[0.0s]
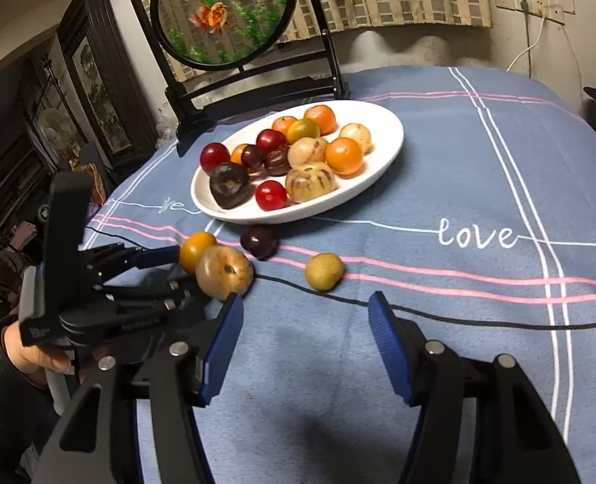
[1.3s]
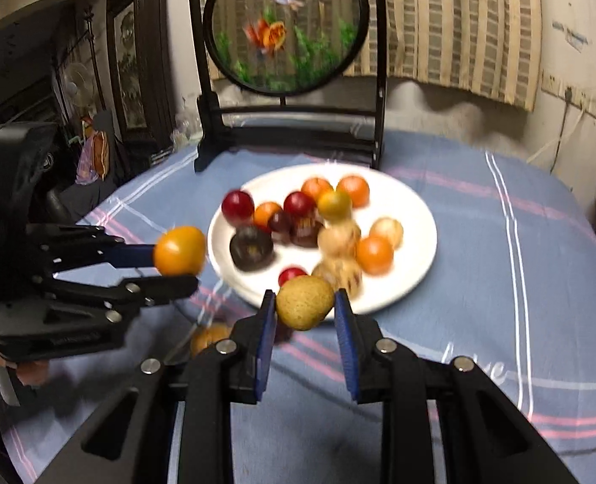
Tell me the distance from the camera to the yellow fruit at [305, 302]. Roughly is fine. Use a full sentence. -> Looking through the camera, the yellow fruit at [305, 302] is about 11 centimetres away.
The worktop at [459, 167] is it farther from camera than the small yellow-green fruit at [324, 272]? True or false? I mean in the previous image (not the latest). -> true
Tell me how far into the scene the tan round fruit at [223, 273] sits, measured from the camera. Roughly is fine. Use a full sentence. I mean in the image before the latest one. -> The z-distance from the camera to the tan round fruit at [223, 273] is 20 centimetres.
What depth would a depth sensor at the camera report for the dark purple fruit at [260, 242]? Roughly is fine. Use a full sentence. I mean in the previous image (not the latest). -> The estimated depth of the dark purple fruit at [260, 242] from the camera is 21 centimetres.
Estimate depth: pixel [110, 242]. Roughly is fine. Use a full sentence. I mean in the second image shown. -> From where the picture was taken, pixel [110, 242] is about 15 centimetres away.
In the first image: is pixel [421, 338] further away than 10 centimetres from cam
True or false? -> false
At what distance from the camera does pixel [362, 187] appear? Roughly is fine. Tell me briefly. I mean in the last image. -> The distance between the lens and pixel [362, 187] is 32 centimetres.
